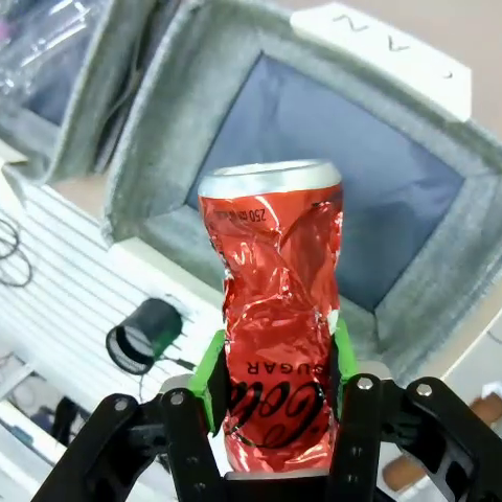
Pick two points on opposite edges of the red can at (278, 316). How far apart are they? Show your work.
Physical span ≈ 4.2 cm
Endpoints: (225, 322), (338, 310)
Apparent span = √((338 − 225)² + (322 − 310)²) = 114 px
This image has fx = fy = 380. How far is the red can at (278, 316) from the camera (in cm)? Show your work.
Depth = focal length × physical span ÷ apparent span = 380 × 4.2 ÷ 114 = 14.0 cm
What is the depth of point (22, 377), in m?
0.665
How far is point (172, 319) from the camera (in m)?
0.551
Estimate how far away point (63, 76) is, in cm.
34.3
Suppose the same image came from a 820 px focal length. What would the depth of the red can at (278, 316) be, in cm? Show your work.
Depth = focal length × physical span ÷ apparent span = 820 × 4.2 ÷ 114 = 30.2 cm
